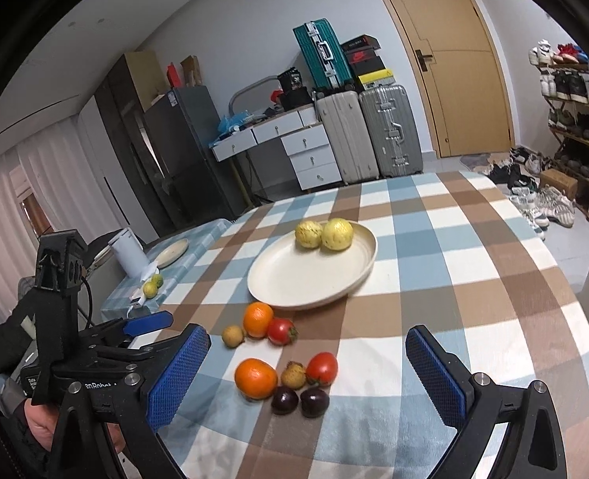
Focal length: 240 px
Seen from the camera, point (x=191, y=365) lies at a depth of 0.09m.
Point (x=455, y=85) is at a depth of 1.46m.
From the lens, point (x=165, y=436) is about 0.18m away.
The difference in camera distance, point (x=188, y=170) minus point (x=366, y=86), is 0.63m.
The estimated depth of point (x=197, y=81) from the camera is 1.97m.
